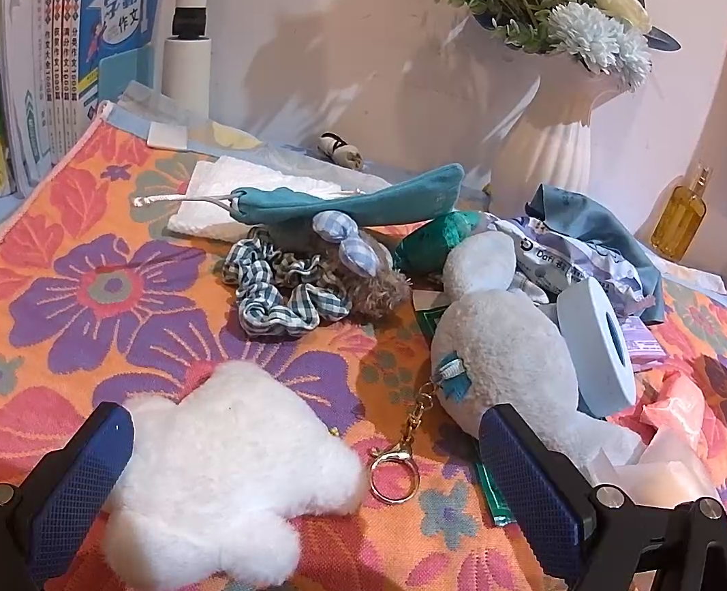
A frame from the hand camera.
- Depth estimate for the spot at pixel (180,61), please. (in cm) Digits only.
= 31.0
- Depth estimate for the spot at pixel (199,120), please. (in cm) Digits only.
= 34.0
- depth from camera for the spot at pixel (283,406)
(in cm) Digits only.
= 13.3
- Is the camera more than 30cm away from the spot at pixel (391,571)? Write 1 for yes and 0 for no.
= 0
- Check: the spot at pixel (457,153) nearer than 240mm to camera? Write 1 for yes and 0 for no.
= 0
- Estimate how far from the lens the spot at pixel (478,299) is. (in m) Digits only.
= 0.164
